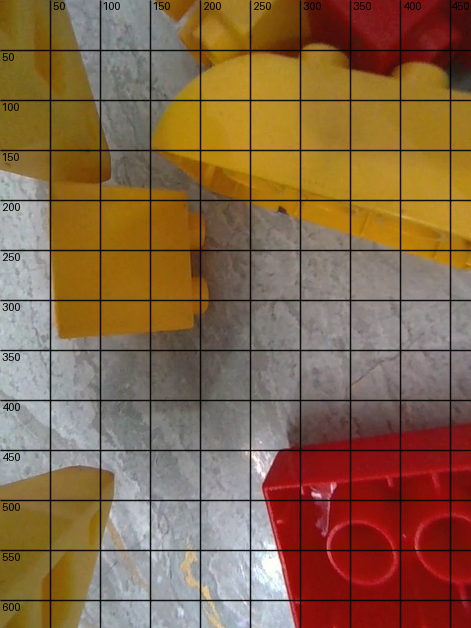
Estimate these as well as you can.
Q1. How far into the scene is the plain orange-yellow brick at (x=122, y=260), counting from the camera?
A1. 82 millimeters.

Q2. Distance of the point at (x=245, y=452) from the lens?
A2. 100 millimeters.

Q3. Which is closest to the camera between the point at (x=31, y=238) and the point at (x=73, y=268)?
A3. The point at (x=73, y=268).

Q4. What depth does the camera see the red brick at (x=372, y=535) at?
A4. 75 millimeters.

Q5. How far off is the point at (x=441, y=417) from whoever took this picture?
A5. 86 millimeters.

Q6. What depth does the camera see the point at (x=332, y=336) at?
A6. 92 millimeters.

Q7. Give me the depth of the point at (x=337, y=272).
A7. 91 millimeters.

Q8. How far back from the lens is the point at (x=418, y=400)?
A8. 87 millimeters.

